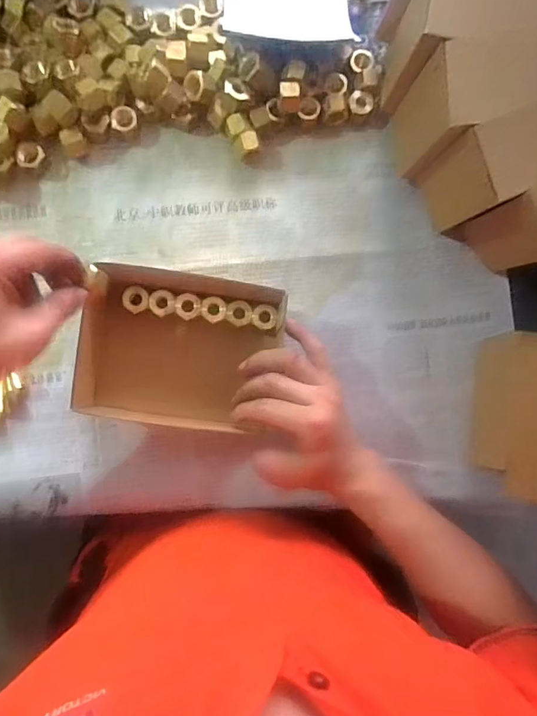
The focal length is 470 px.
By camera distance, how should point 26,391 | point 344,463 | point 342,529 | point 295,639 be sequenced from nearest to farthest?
point 295,639
point 344,463
point 26,391
point 342,529

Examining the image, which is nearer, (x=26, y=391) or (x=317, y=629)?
(x=317, y=629)

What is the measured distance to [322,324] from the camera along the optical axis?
1.446 feet

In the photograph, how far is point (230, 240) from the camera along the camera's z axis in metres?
0.439

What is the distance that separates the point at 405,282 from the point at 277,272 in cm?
12.1

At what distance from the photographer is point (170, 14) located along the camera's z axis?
44.6 cm

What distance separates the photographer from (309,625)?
0.269 meters

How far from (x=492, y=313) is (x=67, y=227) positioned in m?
0.396

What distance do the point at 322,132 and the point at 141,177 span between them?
171 mm

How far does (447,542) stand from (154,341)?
0.301 metres

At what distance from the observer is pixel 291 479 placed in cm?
35.5

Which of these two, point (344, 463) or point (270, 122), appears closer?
point (344, 463)

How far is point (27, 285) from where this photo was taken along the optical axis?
0.297 m

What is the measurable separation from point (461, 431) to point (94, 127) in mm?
425

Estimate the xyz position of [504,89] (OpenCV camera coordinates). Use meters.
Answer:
(0.161, -0.182, 0.336)

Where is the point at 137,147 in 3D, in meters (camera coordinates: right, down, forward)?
(-0.117, -0.186, 0.440)

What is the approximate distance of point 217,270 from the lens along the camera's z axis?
1.415 feet

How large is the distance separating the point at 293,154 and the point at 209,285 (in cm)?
15.1

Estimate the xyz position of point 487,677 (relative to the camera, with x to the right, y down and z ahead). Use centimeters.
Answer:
(13.0, 18.9, 26.5)

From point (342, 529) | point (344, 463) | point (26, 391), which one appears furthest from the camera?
point (342, 529)

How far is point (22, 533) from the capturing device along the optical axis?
3.178 feet

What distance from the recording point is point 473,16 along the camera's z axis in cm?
33.0

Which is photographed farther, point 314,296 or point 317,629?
point 314,296
